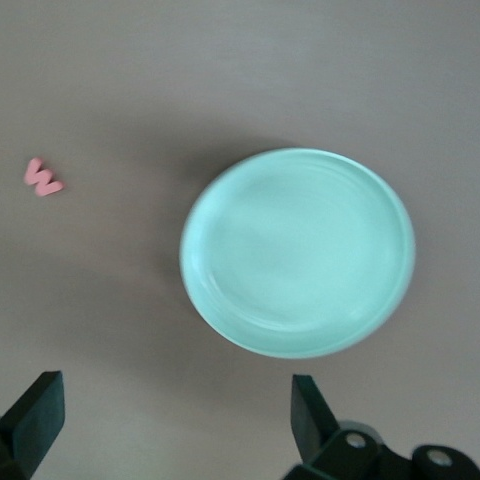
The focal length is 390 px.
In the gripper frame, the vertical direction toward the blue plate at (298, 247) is up.
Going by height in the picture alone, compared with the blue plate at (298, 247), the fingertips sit lower.
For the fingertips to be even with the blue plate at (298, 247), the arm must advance 20 cm.
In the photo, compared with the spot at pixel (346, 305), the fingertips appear lower.
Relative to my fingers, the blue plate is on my right.
